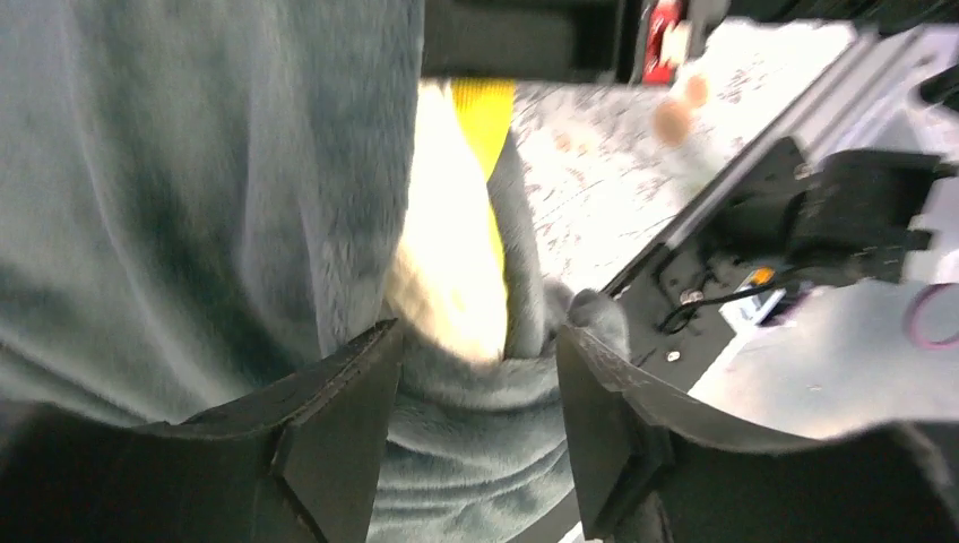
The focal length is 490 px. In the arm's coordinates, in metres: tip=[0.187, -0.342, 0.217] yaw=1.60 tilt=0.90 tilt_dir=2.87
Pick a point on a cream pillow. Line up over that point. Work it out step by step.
Cream pillow: at (452, 260)
Where the gripper would land: (462, 327)
Gap right in the image ≈ -0.004 m
Gap up in the image ≈ 0.021 m
Image right, in the arm's axes = (cos(yaw), sin(yaw)) = (cos(1.60), sin(1.60)) = (-0.029, 1.000)
Image up, in the arm's axes = (-sin(yaw), cos(yaw)) = (-1.000, -0.029)
Move = gap right * image right + gap up * image up = -0.004 * (-0.029, 1.000) + 0.021 * (-1.000, -0.029) = (-0.021, -0.005) m
Goal = tip + move = (0.187, -0.342) + (-0.021, -0.005) = (0.166, -0.347) m
Length of the move = sqrt((-0.021)^2 + (-0.005)^2) = 0.022 m
Already lined up (within 0.02 m)? 0.022 >= 0.02, so no
